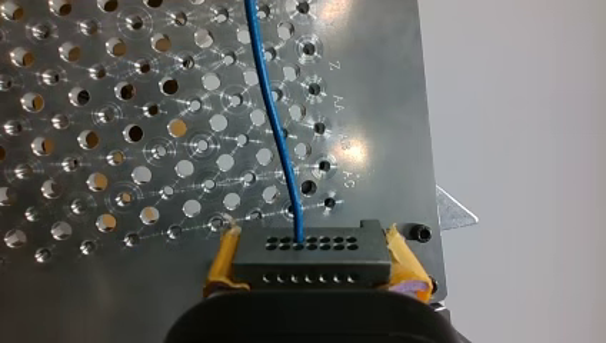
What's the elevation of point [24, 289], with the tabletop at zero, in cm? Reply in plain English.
Relative to the tabletop, the height of point [24, 289] is 1.7 centimetres.

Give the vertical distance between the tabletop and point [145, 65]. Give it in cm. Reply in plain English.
Measured up from the tabletop, point [145, 65] is at 1.9 centimetres.

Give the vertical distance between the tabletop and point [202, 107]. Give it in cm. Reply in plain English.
Relative to the tabletop, the height of point [202, 107] is 2.1 centimetres.

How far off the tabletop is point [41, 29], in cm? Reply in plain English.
Relative to the tabletop, the height of point [41, 29] is 1.7 centimetres.

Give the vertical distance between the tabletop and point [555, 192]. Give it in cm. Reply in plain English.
Measured up from the tabletop, point [555, 192] is at 0.0 centimetres.

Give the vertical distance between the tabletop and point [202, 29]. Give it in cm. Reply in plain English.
Relative to the tabletop, the height of point [202, 29] is 2.1 centimetres.

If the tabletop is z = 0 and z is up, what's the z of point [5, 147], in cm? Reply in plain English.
Point [5, 147] is 1.6 centimetres above the tabletop.

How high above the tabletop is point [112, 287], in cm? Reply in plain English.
Relative to the tabletop, the height of point [112, 287] is 1.9 centimetres.

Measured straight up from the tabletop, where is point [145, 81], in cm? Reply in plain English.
Relative to the tabletop, the height of point [145, 81] is 1.9 centimetres.

